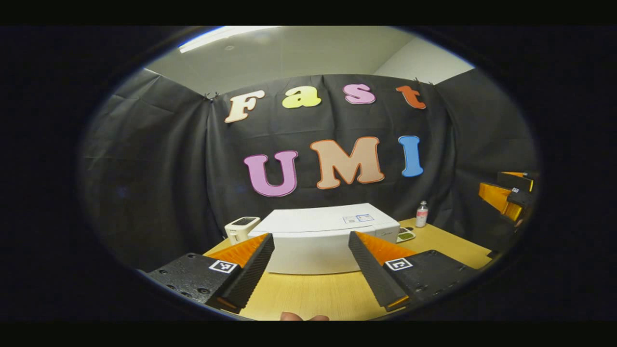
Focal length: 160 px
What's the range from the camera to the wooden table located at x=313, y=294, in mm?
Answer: 292
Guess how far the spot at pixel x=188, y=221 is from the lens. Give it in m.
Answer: 0.646
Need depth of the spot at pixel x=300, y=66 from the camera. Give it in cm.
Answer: 112.1
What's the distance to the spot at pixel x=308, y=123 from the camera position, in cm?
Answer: 79.0
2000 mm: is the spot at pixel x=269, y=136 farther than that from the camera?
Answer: No
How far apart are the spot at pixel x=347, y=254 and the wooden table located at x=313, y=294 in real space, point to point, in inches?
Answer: 6.3
